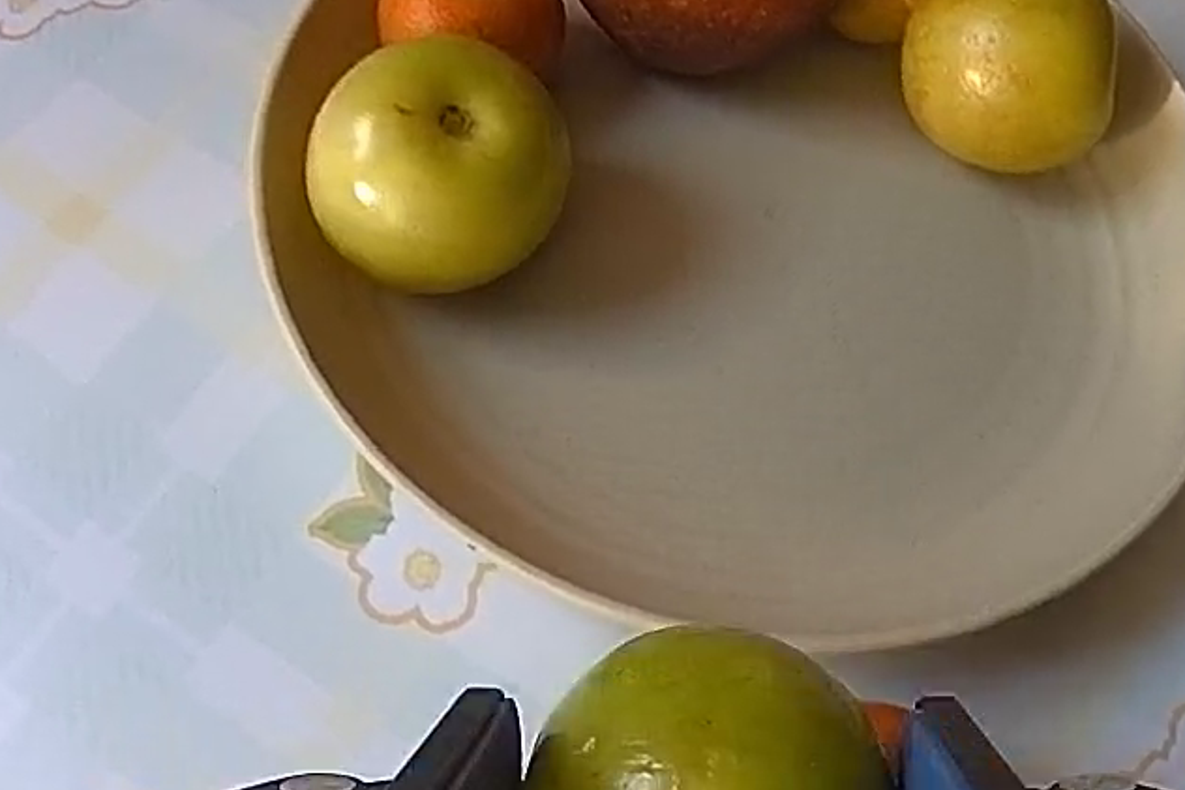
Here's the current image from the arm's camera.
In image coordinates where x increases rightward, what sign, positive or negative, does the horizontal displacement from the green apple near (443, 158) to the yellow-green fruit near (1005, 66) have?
positive
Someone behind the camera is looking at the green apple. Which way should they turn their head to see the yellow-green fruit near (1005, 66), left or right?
right
